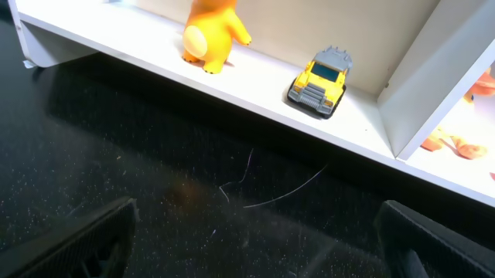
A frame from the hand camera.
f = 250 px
From the lens, the orange toy at [213, 26] is about 30 centimeters away.
From the lens, the yellow truck is about 29 centimeters away.
To fit around the yellow truck, the fingers should spread 6 centimeters.
